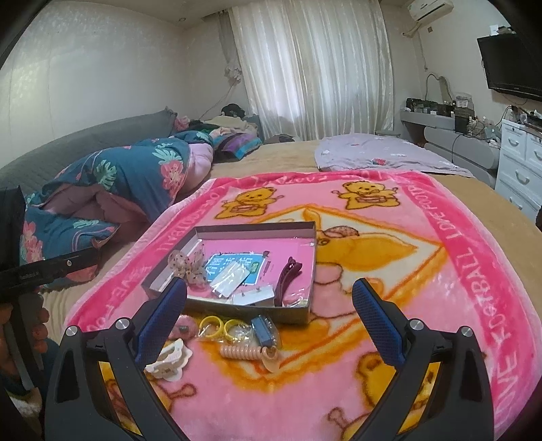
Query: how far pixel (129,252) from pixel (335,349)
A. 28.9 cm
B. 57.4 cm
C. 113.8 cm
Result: B
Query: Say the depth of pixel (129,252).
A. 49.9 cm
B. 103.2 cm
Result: A
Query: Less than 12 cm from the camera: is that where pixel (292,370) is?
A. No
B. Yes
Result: A
